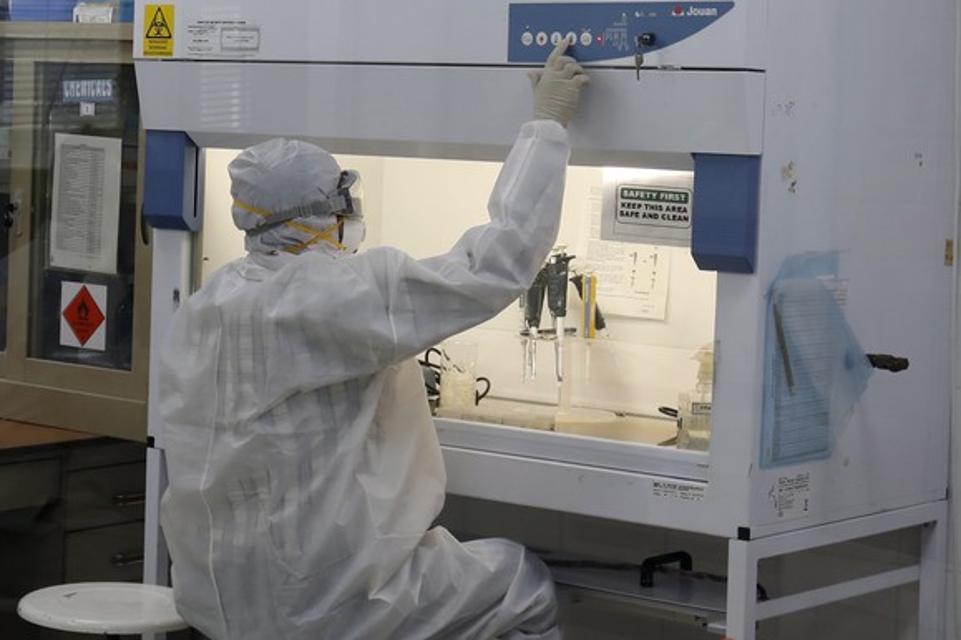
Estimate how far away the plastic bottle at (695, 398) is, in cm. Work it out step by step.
Edge pixels: (703, 345), (697, 450)
True size ≈ 16.9 cm
Size in pixels = √((703 − 697)² + (450 − 345)²) = 105 px
Focal length ≈ 1820 px
Distance from the camera = focal length × true size / size in pixels = 1820 × 16.9 / 105 = 292.9 cm
